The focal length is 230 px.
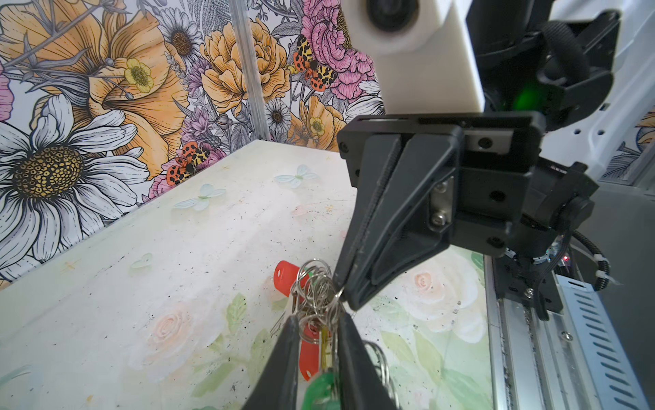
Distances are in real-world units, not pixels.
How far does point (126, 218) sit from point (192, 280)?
28.4 cm

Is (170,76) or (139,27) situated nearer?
(139,27)

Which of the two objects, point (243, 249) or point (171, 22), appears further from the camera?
point (171, 22)

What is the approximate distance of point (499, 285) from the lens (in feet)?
1.06

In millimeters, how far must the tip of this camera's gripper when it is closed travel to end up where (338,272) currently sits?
24

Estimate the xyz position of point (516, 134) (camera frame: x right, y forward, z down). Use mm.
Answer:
(89, 104, -26)

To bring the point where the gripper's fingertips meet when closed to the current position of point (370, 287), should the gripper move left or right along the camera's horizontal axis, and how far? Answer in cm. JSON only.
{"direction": "right", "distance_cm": 2.4}

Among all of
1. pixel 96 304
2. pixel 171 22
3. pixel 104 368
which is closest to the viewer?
pixel 104 368

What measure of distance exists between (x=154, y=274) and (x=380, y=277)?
0.43 meters

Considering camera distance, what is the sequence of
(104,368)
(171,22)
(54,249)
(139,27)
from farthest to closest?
(171,22) → (139,27) → (54,249) → (104,368)

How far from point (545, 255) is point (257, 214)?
19.75 inches

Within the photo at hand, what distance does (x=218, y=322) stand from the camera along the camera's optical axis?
12.52 inches

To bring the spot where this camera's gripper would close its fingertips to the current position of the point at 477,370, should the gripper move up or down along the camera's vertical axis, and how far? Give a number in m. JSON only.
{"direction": "down", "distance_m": 0.130}

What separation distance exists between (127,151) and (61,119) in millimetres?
118

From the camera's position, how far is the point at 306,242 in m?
0.42

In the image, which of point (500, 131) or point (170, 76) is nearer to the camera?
point (500, 131)

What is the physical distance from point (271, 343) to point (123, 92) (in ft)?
1.92

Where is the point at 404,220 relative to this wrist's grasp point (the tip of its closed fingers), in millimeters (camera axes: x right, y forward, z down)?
(39, 8, -41)

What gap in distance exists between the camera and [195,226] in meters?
0.48

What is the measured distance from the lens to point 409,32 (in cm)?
8.8

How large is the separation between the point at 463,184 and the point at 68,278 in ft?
1.96

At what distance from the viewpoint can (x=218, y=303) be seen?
341mm

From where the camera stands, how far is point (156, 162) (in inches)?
23.79

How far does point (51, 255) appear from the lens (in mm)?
462

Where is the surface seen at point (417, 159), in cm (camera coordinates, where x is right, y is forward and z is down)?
(4.5, 10.6, -1.6)

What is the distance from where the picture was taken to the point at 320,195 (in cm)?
54.2

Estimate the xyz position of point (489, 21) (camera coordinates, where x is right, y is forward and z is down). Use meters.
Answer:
(0.102, 0.137, -0.098)
